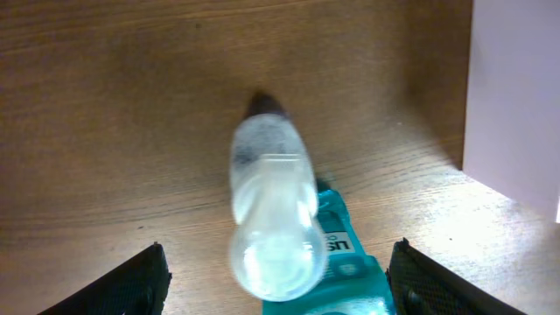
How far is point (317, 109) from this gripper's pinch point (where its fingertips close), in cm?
17.3

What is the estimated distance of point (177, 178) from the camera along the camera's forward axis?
0.262m

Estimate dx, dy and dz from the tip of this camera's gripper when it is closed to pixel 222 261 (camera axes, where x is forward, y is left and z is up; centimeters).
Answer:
(19.5, 5.9, -7.2)

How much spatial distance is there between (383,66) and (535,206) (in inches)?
5.85

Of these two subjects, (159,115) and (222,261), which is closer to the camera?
(159,115)

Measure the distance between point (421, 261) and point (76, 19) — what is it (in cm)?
28.0

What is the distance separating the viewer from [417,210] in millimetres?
281

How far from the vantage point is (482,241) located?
295mm

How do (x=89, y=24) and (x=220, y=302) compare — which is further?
(x=220, y=302)

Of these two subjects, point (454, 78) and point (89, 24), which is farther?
point (454, 78)

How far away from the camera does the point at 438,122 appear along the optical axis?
25.5cm

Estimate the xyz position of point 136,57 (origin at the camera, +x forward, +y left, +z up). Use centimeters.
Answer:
(22.9, 11.7, 8.2)

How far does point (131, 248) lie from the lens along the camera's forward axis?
0.926ft

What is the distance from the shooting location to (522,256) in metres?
0.303

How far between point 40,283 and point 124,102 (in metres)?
0.217

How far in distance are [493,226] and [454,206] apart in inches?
2.03

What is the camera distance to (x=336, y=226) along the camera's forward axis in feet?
0.696

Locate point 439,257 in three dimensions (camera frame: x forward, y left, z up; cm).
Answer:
(29.9, -16.8, -10.6)

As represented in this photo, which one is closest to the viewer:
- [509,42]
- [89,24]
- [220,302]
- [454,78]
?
[509,42]

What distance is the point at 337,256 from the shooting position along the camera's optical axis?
0.575ft

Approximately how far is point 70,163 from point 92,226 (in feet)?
0.213

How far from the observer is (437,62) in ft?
0.784

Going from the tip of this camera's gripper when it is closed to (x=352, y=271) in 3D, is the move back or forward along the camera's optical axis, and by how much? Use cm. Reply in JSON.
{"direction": "forward", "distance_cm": 6.4}

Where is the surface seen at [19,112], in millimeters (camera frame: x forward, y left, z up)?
(239, 222, 39)

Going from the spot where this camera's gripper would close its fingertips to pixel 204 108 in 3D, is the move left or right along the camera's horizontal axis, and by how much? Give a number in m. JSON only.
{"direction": "left", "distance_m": 0.065}

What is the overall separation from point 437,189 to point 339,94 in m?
0.137

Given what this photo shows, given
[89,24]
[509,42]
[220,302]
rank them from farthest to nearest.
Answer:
[220,302], [89,24], [509,42]
